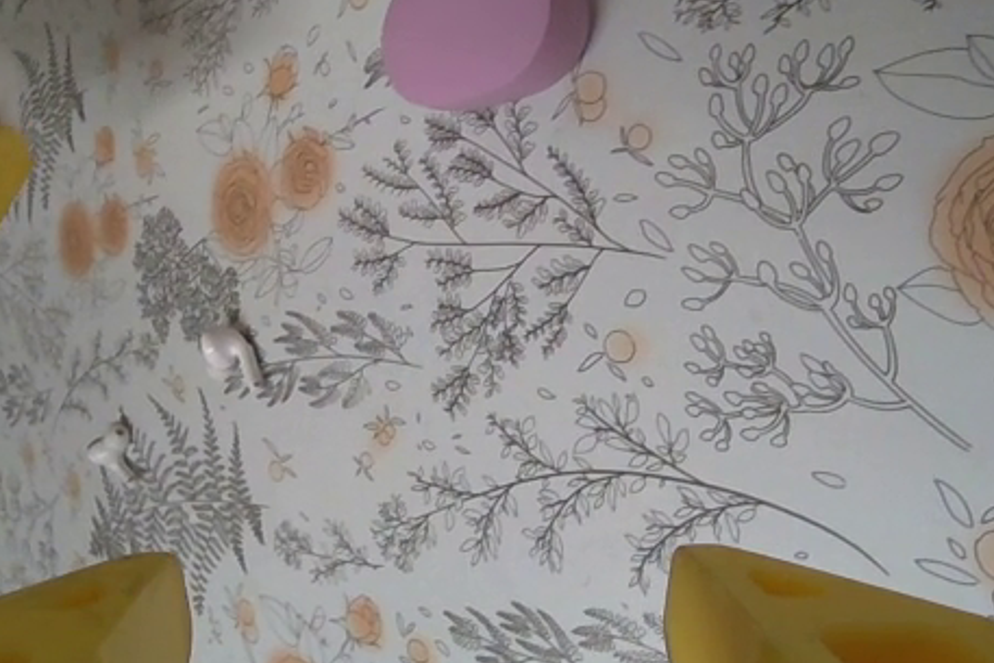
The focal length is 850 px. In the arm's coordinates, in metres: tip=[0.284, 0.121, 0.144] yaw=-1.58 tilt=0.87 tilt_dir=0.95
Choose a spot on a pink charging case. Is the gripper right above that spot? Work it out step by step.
Pink charging case: pixel (486, 27)
Spot straight below the gripper: (835, 423)
Error right in the image ≈ -0.074 m
Error up in the image ≈ 0.099 m
Image right, in the arm's axes = (cos(yaw), sin(yaw)) = (cos(-1.58), sin(-1.58)) = (-0.009, -1.000)
Image up, in the arm's axes = (-sin(yaw), cos(yaw)) = (1.000, -0.009)
Move = error right * image right + error up * image up = -0.074 * (-0.009, -1.000) + 0.099 * (1.000, -0.009) = (0.100, 0.073) m
Goal = tip + move = (0.284, 0.121) + (0.100, 0.073) = (0.384, 0.194) m
Distance to move = sqrt(0.100^2 + 0.073^2) = 0.124 m
Lined up (within 0.02 m)? 0.124 >= 0.02, so no
